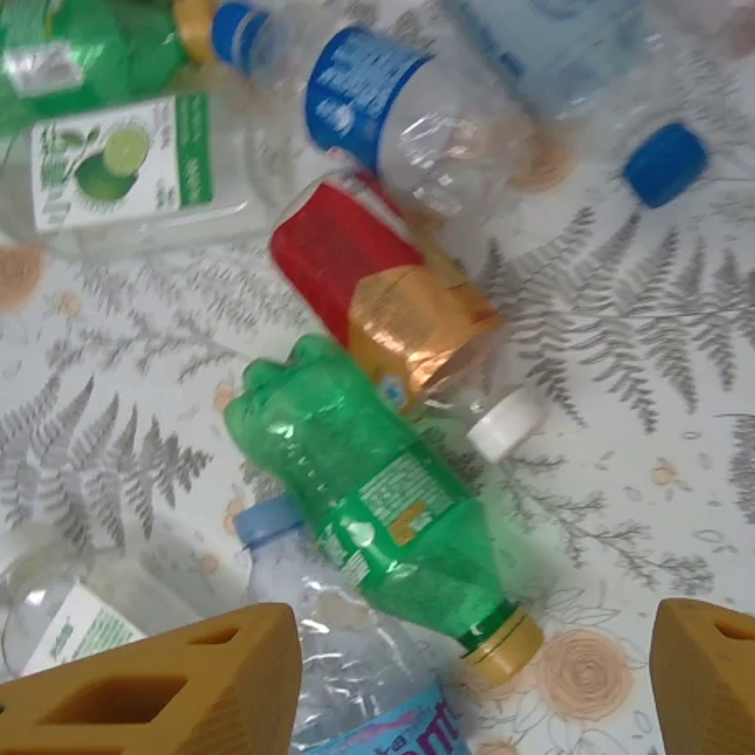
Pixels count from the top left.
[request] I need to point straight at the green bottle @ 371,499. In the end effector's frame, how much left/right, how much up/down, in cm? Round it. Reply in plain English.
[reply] The gripper should go 4 centimetres left and 7 centimetres down.
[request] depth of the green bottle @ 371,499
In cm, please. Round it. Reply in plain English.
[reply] Roughly 24 centimetres from the viewpoint.
